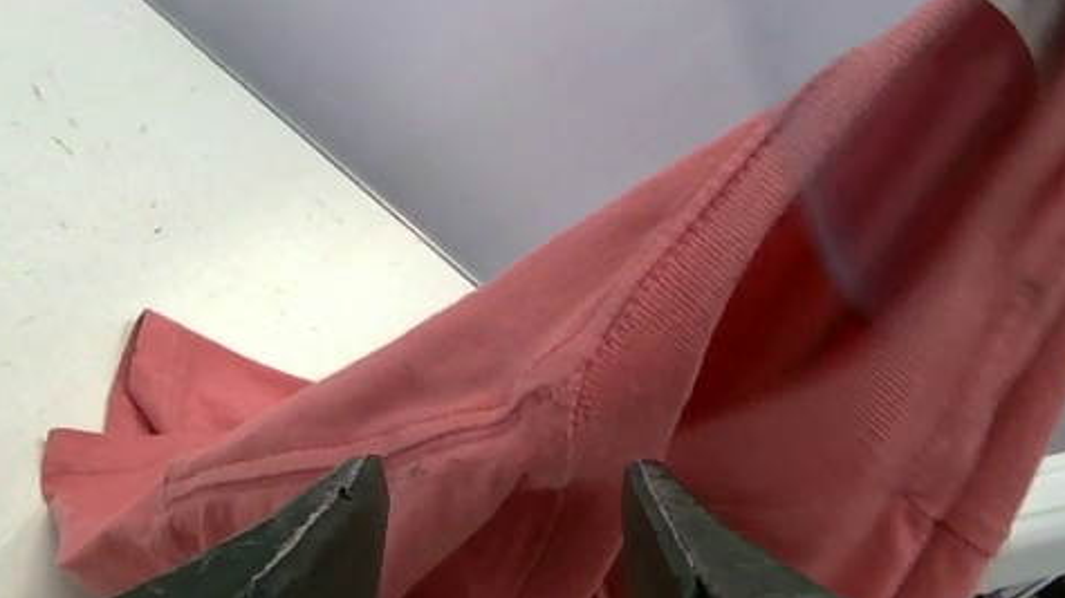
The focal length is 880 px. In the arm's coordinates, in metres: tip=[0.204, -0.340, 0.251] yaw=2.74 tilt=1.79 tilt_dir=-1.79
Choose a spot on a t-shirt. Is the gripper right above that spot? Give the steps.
T-shirt: at (687, 334)
Going straight down, the gripper lands at: (500, 476)
Offset right in the image ≈ 0.010 m
Offset up in the image ≈ 0.007 m
Image right, in the arm's axes = (cos(yaw), sin(yaw)) = (cos(2.74), sin(2.74)) = (-0.920, 0.391)
Image up, in the arm's axes = (-sin(yaw), cos(yaw)) = (-0.391, -0.920)
Move = offset right × image right + offset up × image up = 0.010 × (-0.920, 0.391) + 0.007 × (-0.391, -0.920) = (-0.012, -0.003) m
Goal = tip + move = (0.204, -0.340) + (-0.012, -0.003) = (0.192, -0.343) m
Distance to move = √((-0.012)² + (-0.003)²) = 0.012 m
Lined up (within 0.02 m)? 0.012 < 0.02, so yes
